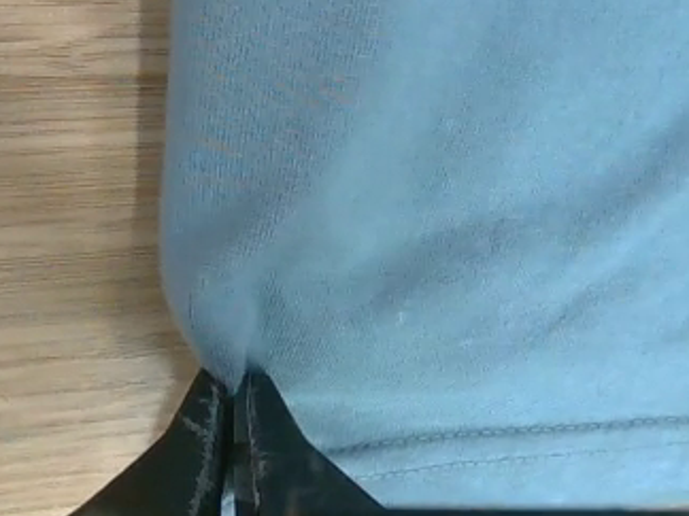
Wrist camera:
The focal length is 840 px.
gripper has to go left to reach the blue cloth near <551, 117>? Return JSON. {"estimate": false}
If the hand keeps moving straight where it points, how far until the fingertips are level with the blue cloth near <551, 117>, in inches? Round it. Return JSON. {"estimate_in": 1}
